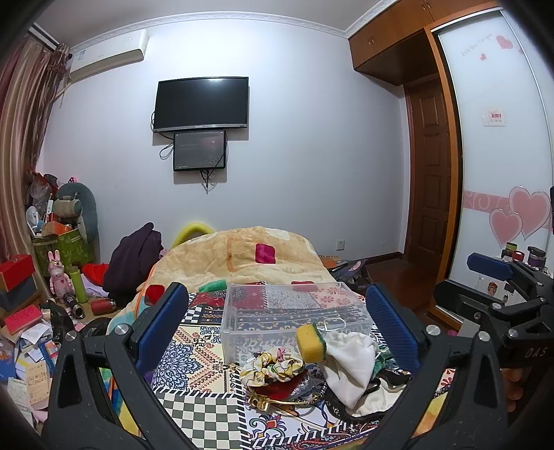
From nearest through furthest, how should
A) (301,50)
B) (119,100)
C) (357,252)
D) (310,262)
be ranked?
(310,262), (119,100), (301,50), (357,252)

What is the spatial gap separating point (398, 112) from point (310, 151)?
128.3 cm

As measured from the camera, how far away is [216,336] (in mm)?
353

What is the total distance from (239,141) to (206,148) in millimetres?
272

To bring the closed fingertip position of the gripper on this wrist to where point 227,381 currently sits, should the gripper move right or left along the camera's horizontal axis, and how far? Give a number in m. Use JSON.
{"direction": "left", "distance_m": 0.074}

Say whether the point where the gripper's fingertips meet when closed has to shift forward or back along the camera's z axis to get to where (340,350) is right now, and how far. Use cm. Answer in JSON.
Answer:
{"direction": "forward", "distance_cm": 11.1}

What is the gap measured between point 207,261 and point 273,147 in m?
1.142

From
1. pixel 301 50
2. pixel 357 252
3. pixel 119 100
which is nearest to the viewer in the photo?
pixel 119 100

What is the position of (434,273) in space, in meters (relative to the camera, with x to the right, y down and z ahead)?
(1.585, 0.507, 1.674)

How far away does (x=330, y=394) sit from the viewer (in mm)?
211

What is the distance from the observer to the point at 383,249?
2.153 metres

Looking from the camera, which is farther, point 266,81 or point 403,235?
point 403,235

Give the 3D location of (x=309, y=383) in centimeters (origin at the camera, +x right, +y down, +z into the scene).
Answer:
(4.3, 21.1, 22.1)

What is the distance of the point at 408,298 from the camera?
1407 millimetres

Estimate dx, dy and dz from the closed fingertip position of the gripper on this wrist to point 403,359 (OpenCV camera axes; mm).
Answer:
(52, 22, -67)

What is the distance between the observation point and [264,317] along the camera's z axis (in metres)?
0.430

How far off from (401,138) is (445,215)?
99.2 cm

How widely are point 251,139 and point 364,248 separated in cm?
151.4

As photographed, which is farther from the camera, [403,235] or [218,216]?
[403,235]

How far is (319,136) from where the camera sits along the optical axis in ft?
5.588

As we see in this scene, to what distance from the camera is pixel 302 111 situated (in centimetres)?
162.1

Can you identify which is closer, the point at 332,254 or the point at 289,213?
the point at 289,213

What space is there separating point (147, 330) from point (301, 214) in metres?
1.757

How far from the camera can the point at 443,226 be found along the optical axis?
1.564 m

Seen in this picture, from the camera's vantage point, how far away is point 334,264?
5.248ft

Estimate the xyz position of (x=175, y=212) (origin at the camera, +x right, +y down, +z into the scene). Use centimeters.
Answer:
(-79.3, -9.0, 151.4)

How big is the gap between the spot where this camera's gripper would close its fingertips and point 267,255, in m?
0.741
